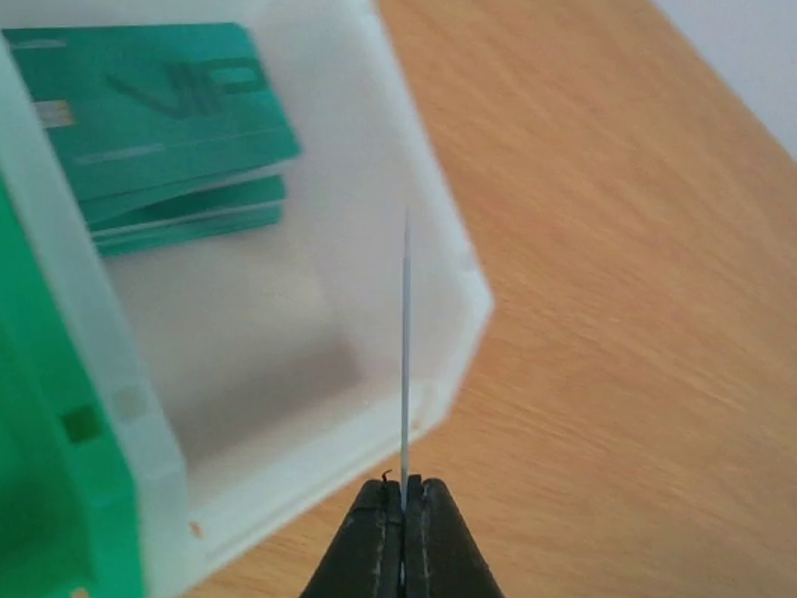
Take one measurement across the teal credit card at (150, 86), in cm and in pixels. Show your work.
True size ~ 5.5 cm
Opposite edges: (144, 26), (160, 186)
Size in pixels = sqrt((160 - 144)**2 + (186 - 26)**2) = 161 px
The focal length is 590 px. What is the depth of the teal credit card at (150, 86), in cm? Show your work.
Distance = focal length * true size / size in pixels = 590 * 5.5 / 161 = 20.2 cm
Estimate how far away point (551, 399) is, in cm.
32.1
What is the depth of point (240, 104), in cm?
21.0
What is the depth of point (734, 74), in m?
0.546
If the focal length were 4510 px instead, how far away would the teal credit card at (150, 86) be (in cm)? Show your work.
Distance = focal length * true size / size in pixels = 4510 * 5.5 / 161 = 154.1 cm
